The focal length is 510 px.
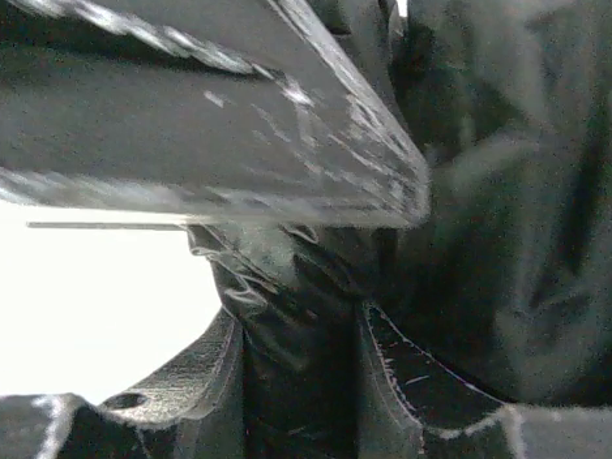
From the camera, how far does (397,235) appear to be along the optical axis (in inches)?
4.69

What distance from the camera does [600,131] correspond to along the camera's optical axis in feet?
0.365

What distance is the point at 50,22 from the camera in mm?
80

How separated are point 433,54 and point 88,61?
0.083 m

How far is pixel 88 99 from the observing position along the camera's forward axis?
8.2 cm

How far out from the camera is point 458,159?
0.123 m

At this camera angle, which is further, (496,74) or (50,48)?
(496,74)

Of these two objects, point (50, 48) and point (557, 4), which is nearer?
point (50, 48)

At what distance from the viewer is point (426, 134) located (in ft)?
0.422

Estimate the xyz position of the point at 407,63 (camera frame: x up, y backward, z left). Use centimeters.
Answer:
(4.3, -13.2, -2.6)

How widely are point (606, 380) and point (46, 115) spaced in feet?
0.401

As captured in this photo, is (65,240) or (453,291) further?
(65,240)

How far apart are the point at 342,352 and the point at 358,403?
12 mm

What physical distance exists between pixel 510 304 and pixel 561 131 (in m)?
0.040

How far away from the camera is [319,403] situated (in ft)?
0.379

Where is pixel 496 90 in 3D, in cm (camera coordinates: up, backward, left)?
(3.2, -12.0, -4.5)

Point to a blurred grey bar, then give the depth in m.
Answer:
[148, 89], 0.086 m

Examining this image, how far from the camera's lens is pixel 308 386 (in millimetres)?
114
